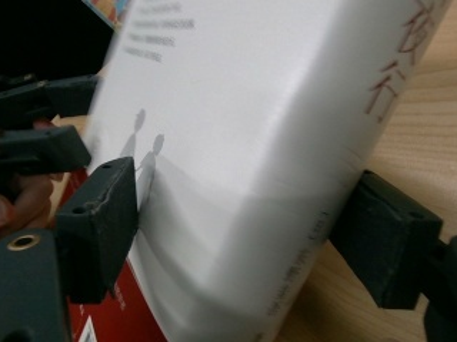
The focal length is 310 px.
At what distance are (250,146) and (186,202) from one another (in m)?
0.025

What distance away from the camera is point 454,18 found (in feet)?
0.628

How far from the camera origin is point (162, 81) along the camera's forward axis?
0.106 metres

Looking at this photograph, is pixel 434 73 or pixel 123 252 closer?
pixel 123 252

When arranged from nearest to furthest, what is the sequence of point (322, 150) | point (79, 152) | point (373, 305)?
1. point (322, 150)
2. point (373, 305)
3. point (79, 152)

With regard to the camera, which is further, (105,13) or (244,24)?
(105,13)

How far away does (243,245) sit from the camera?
69 mm

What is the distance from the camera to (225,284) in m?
0.071

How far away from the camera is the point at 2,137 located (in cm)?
14.5

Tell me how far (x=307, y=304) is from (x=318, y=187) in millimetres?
86

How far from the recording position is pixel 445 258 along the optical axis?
0.067 metres

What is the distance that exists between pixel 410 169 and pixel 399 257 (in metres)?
0.091

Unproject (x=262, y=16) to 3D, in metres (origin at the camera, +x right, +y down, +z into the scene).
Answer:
(0.008, -0.037, 0.075)

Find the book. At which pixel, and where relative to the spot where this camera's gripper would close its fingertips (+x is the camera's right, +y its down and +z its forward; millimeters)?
(246, 122), offset (4, -20, -42)

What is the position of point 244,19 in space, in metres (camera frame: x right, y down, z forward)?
(0.004, -0.039, 0.079)

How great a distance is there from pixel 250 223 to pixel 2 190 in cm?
18.6

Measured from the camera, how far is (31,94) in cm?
18.3

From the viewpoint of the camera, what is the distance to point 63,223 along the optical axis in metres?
0.065
